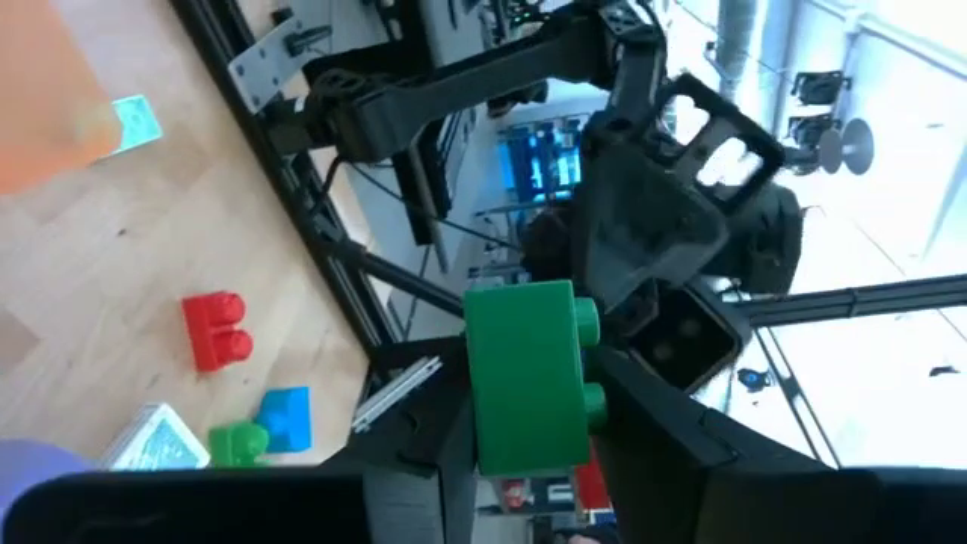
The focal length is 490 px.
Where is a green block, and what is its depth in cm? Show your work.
Position in the image: (532, 325)
Endpoints: (528, 285), (545, 469)
Apparent size = √((545 - 528)² + (469 - 285)²) = 185 px
True size ≈ 3.2 cm
Distance = focal length · true size / apparent size = 490 · 3.2 / 185 = 8.5 cm
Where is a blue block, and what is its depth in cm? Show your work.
Position in the image: (283, 410)
Endpoints: (280, 388), (285, 452)
Apparent size = √((285 - 280)² + (452 - 388)²) = 64 px
True size ≈ 6.0 cm
Distance = focal length · true size / apparent size = 490 · 6.0 / 64 = 45.9 cm
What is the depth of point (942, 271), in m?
2.619
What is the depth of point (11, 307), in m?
0.277
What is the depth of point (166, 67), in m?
0.411
